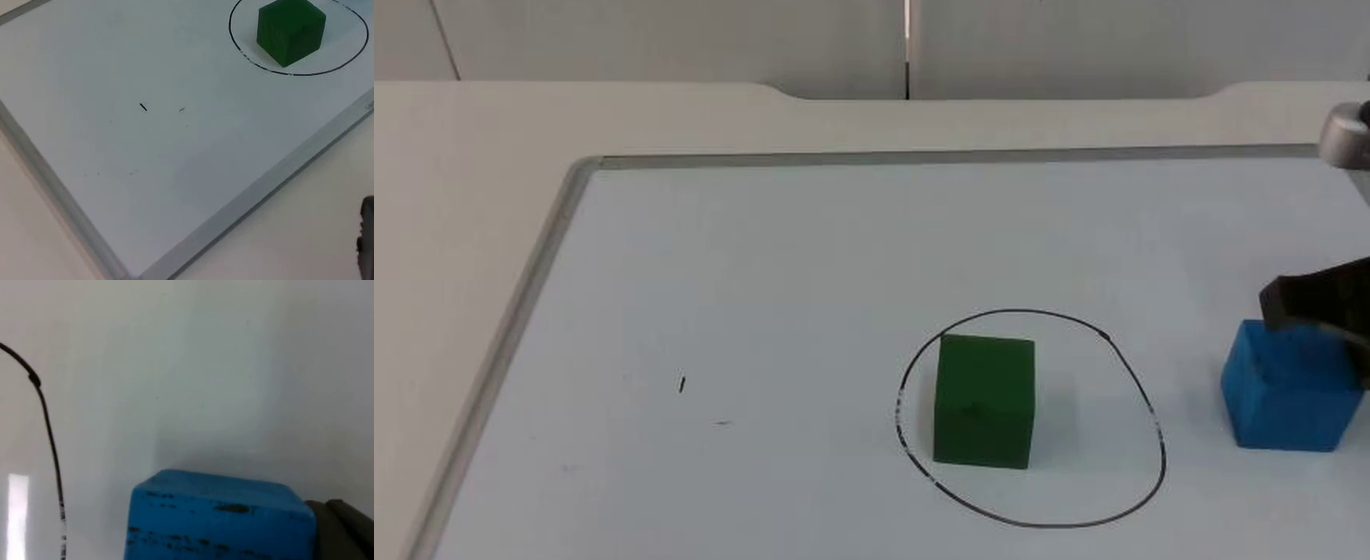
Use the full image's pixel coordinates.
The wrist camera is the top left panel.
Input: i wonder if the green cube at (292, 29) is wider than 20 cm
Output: No.
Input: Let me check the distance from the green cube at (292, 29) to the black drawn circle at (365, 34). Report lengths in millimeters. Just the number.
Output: 110
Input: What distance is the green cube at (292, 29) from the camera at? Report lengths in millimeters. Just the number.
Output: 490
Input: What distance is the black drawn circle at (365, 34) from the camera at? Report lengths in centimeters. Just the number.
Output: 55.1
